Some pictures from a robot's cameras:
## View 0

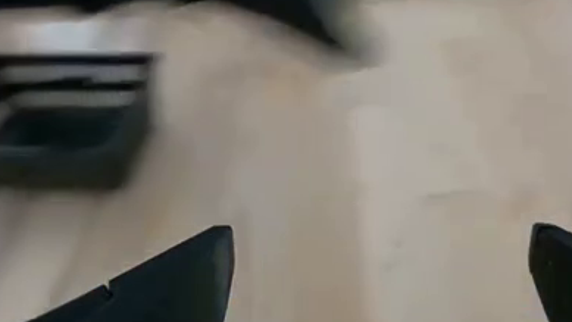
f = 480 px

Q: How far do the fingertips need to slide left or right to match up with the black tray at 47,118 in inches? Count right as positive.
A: -10.0
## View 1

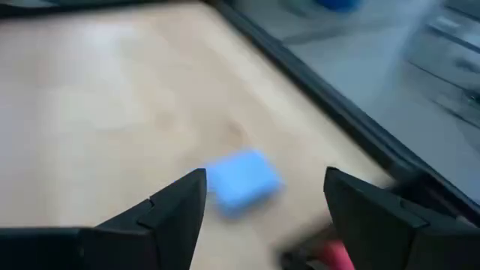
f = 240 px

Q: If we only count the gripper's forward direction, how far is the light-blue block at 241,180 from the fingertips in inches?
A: 3.2
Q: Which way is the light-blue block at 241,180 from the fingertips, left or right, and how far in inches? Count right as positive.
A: -0.4
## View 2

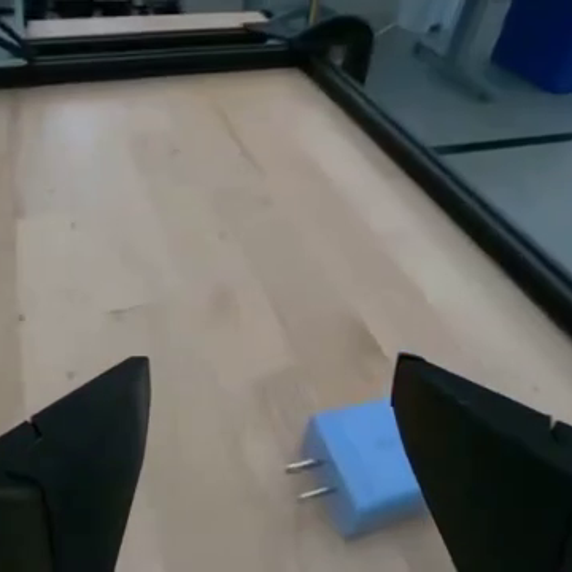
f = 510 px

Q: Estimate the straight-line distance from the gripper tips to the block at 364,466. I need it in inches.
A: 4.7
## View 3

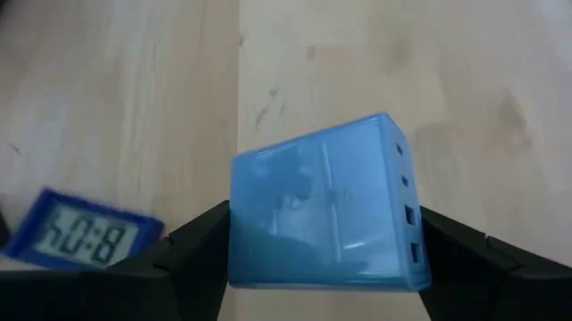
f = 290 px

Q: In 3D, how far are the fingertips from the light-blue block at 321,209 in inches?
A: 1.2
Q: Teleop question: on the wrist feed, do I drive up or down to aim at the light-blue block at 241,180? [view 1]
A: down
